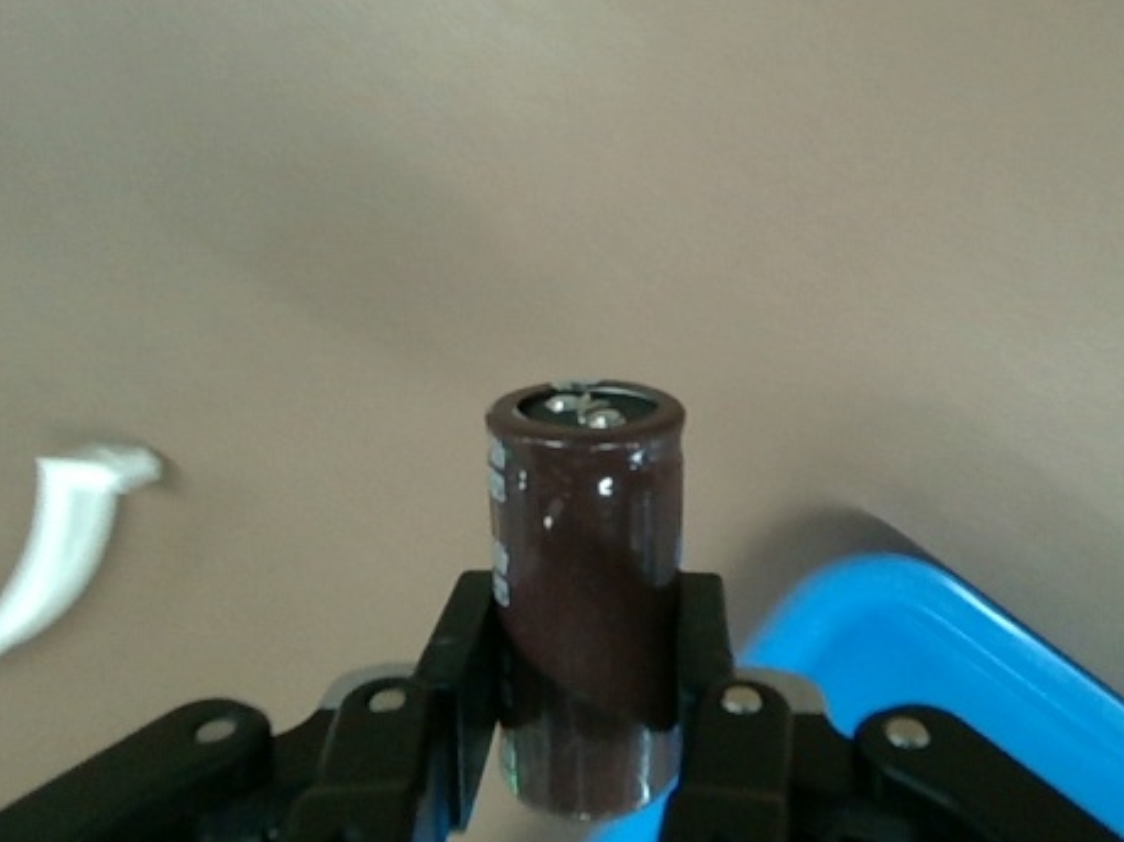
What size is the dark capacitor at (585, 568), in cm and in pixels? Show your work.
Real size ≈ 6.4 cm
Opposite edges: (585, 383), (585, 818)
Apparent size = 818 - 383 = 435 px
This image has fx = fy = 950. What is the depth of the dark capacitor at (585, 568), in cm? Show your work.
Distance = focal length · real size / apparent size = 950 · 6.4 / 435 = 14.0 cm
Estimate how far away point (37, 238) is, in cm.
34.3
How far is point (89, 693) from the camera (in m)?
0.36
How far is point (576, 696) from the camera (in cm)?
13.6
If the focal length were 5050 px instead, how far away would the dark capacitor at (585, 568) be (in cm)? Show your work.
Distance = focal length · real size / apparent size = 5050 · 6.4 / 435 = 74.3 cm
